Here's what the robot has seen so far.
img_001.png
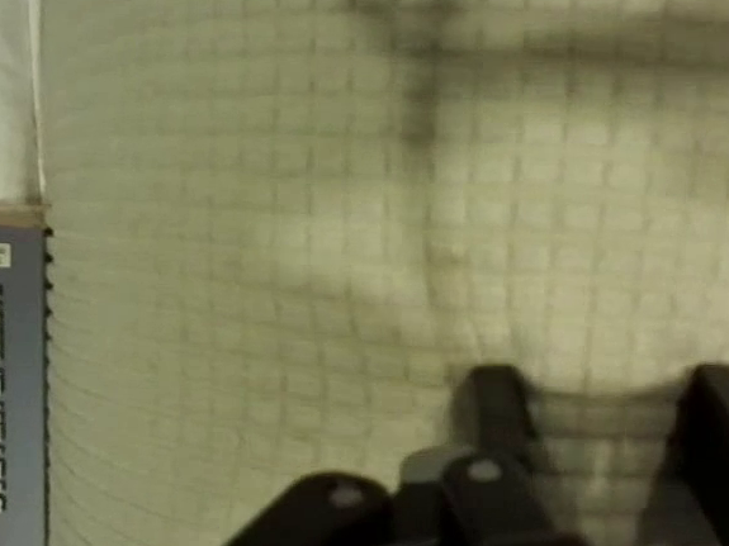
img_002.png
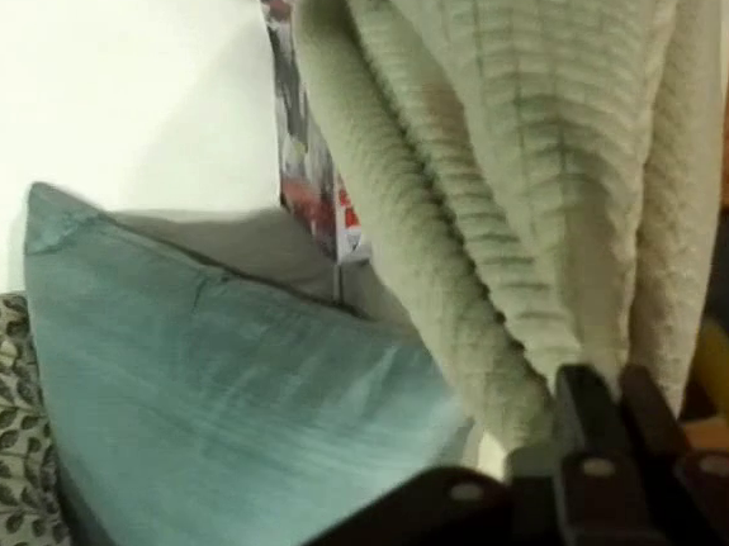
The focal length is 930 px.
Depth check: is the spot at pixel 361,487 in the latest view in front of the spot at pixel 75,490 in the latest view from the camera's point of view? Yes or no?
Yes.
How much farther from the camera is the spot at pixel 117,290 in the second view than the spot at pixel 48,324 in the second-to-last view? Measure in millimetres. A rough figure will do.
400 millimeters.
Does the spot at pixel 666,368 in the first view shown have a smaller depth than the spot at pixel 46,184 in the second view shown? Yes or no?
Yes.
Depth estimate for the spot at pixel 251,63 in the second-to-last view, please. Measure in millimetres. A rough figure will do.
178 millimeters.
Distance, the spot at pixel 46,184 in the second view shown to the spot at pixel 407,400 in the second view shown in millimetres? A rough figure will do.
326 millimeters.
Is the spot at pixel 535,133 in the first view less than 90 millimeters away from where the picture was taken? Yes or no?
No.
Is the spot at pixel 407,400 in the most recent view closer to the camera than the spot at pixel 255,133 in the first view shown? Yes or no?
No.
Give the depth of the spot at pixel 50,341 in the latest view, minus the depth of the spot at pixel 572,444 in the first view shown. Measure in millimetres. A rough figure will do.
502 millimeters.
